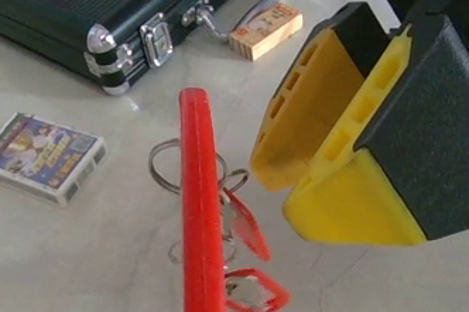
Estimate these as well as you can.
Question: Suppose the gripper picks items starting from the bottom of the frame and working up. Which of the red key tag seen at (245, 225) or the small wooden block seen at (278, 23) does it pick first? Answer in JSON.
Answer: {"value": "the red key tag"}

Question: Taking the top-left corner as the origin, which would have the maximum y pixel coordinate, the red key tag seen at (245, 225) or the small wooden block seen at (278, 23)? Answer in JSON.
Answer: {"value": "the red key tag"}

